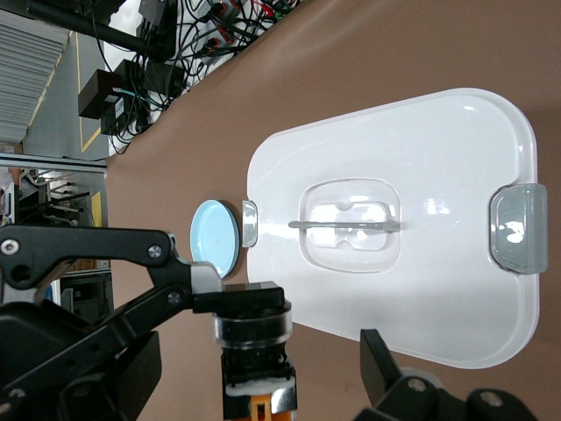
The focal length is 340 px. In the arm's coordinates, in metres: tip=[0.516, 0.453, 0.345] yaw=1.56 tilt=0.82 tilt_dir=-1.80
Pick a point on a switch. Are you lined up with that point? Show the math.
Switch: pixel (256, 360)
Where the gripper would land if lowered vertically: (260, 335)
Gap right in the picture ~ 0.004 m
Gap up in the picture ~ -0.009 m
Picture right, in the arm's axes = (cos(yaw), sin(yaw)) = (cos(1.56), sin(1.56)) = (0.011, 1.000)
Picture up, in the arm's axes = (-sin(yaw), cos(yaw)) = (-1.000, 0.011)
Move = gap right * picture right + gap up * picture up = 0.004 * (0.011, 1.000) + (-0.009) * (-1.000, 0.011) = (0.009, 0.004) m
Target = tip + move = (0.516, 0.453) + (0.009, 0.004) = (0.525, 0.457) m
Length of the move = sqrt(0.009**2 + 0.004**2) = 0.010 m
Lined up (within 0.02 m)? 0.010 < 0.02, so yes
